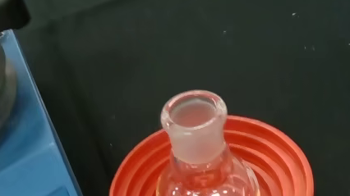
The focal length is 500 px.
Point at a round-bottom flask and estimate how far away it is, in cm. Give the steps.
Position in the image: (205, 182)
Opposite edges: (158, 180), (240, 159)
Apparent size = sqrt((240 - 158)^2 + (180 - 159)^2) = 85 px
Actual size ≈ 3.9 cm
Distance from the camera = focal length * actual size / apparent size = 500 * 3.9 / 85 = 22.9 cm
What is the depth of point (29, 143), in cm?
26.8
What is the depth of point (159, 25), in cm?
42.2
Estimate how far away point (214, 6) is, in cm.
42.1
